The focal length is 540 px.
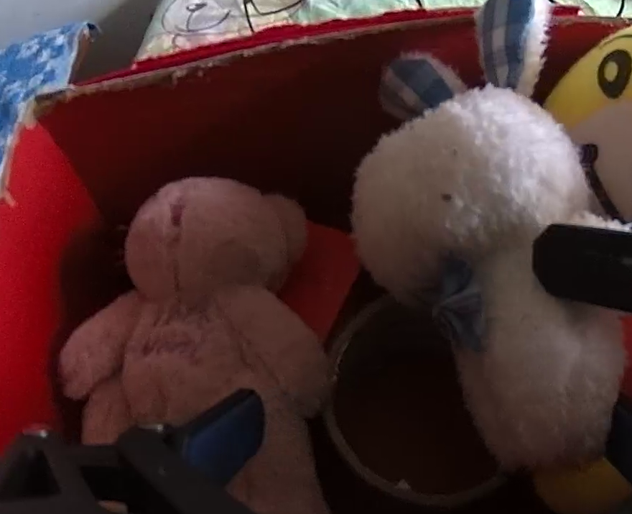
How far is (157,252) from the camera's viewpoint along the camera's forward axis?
0.184 meters

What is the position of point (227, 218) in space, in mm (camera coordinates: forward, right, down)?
(188, -32, -13)

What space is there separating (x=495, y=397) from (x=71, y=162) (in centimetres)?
20.6

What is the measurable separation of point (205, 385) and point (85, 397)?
0.054 meters

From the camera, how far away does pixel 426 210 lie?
0.455ft

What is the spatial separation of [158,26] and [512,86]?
1.293ft

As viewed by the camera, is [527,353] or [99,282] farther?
[99,282]

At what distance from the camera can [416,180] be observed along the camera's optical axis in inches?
5.63

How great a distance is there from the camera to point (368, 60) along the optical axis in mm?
202

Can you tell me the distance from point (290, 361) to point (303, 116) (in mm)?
105

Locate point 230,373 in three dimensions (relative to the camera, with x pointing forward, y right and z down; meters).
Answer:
(0.174, -0.029, 0.038)

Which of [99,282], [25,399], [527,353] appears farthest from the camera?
[99,282]

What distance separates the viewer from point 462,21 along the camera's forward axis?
0.619 feet

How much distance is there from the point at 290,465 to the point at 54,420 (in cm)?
9.3

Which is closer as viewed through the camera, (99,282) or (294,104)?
(294,104)

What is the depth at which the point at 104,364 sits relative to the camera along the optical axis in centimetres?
18.2

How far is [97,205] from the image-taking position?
25.4 centimetres

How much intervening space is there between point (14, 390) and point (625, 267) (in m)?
0.185

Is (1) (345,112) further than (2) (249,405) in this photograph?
Yes

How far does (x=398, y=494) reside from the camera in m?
0.159

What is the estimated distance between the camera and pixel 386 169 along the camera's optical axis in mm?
152

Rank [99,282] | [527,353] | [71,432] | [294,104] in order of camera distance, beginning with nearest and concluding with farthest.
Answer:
1. [527,353]
2. [71,432]
3. [294,104]
4. [99,282]

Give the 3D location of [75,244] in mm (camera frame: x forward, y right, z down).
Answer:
(226, -111, -6)
